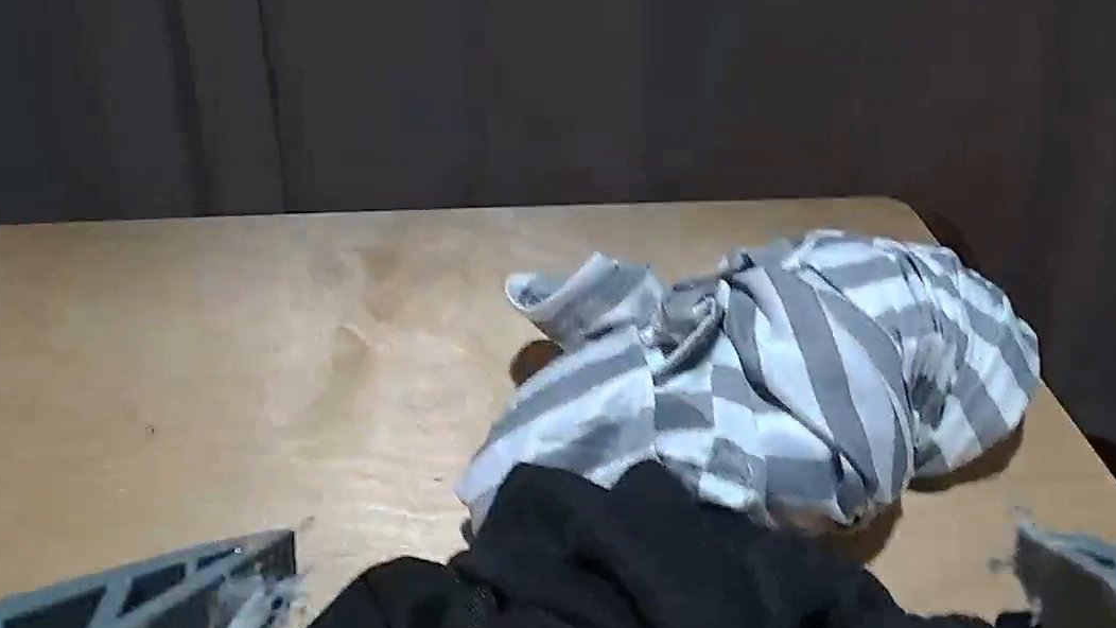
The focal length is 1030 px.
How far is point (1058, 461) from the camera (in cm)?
44.6
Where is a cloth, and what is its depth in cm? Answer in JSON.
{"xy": [824, 373], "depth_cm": 37.7}
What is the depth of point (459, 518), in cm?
40.3
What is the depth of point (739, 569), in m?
0.27
